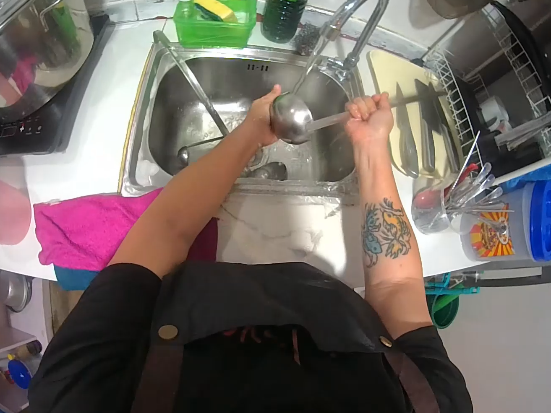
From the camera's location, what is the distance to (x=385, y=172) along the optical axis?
0.348 meters

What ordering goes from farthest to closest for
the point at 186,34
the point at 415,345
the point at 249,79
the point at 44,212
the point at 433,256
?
the point at 249,79, the point at 433,256, the point at 186,34, the point at 44,212, the point at 415,345

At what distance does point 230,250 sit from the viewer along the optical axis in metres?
0.388

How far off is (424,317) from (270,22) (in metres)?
0.591

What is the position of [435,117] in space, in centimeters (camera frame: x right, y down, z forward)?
(41.8, -23.0, 55.1)

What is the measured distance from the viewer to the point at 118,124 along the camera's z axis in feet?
1.249

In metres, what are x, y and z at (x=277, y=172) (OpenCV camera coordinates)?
(0.005, -0.075, 0.581)

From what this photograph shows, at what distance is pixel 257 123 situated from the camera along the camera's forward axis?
15.63 inches

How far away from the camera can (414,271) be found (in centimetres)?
30.4

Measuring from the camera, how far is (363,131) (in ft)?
1.192

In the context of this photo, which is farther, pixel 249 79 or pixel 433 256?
pixel 249 79

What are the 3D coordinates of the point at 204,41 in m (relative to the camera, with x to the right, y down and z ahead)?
(-0.141, -0.339, 0.438)

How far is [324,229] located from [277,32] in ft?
1.394

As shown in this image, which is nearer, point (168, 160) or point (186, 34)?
point (186, 34)

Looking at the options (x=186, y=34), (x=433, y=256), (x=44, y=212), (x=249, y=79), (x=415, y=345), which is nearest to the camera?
(x=415, y=345)

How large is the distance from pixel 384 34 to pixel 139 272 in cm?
70.4

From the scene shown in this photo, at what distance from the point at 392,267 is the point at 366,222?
2.92 inches

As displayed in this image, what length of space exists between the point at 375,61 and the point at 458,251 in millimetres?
499

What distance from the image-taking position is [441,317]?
52.21 inches

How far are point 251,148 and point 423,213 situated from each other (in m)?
0.350

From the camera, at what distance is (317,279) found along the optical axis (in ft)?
0.947

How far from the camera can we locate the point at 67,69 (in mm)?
296
